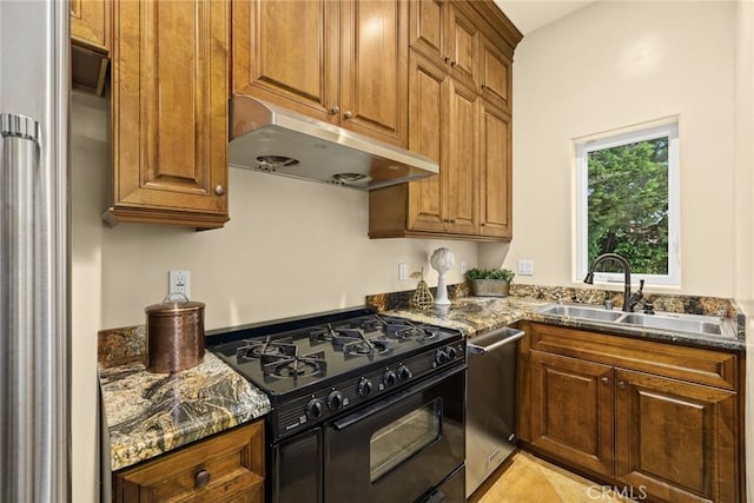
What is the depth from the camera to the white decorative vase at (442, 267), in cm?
219.3
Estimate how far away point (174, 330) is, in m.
1.044
